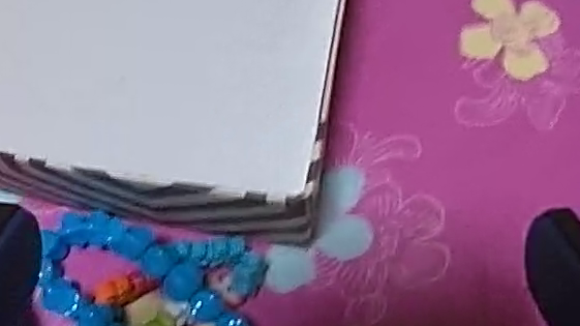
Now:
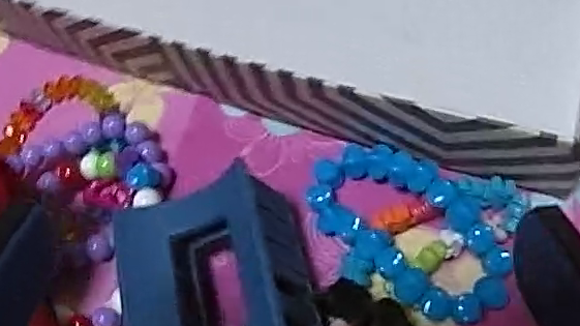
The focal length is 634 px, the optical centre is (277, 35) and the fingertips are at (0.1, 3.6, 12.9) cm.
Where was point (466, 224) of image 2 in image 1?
[186, 293]
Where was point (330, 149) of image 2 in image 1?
[51, 218]
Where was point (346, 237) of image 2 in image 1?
[71, 315]
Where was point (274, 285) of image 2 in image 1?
out of view
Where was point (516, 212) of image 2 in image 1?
[243, 274]
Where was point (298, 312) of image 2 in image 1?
out of view
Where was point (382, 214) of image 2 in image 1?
[104, 287]
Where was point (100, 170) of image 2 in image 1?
out of view
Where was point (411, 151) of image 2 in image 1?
[126, 217]
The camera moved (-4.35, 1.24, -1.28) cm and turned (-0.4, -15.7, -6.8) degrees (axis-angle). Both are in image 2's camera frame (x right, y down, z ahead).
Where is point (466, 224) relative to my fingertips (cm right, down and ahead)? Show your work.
In image 1: (186, 293)
Lens distortion: too large to triangulate
Depth ≈ 17.3 cm
Right of the camera ≈ 5.5 cm
Down from the camera ≈ 5.5 cm
From the fingertips = (right, down, depth) - fingertips = (5.5, 5.5, 17.3) - (0.1, 3.6, 12.9) = (5.4, 1.9, 4.4) cm
Between the fingers? no
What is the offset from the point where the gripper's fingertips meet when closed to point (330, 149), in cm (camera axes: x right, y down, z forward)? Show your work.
In image 1: (51, 218)
Lens distortion: too large to triangulate
Depth ≈ 21.9 cm
Right of the camera = (x - centre x) · depth / focal length = (330 - 277) · 21.9 / 634 = 1.8 cm
Down from the camera = (y - centre y) · depth / focal length = (149 - 35) · 21.9 / 634 = 3.9 cm
From the fingertips = (right, down, depth) - fingertips = (1.8, 3.9, 21.9) - (0.1, 3.6, 12.9) = (1.7, 0.3, 9.0) cm
Between the fingers? no
